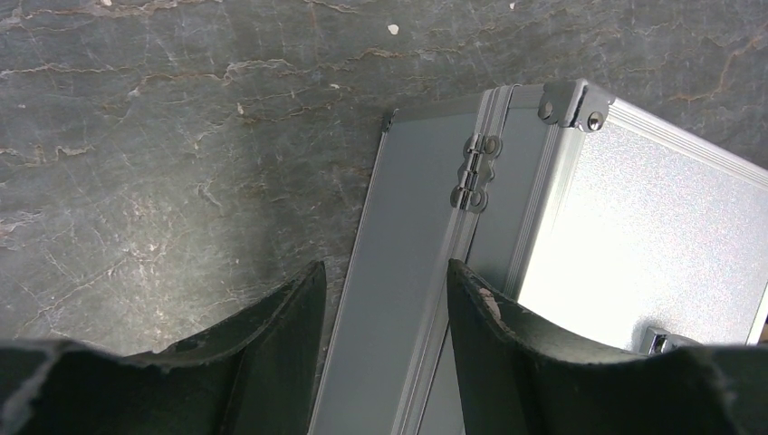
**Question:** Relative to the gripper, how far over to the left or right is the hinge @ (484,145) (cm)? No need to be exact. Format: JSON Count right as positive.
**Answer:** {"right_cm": 4}

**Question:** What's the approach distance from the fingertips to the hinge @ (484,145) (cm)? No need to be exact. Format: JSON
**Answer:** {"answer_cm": 4}

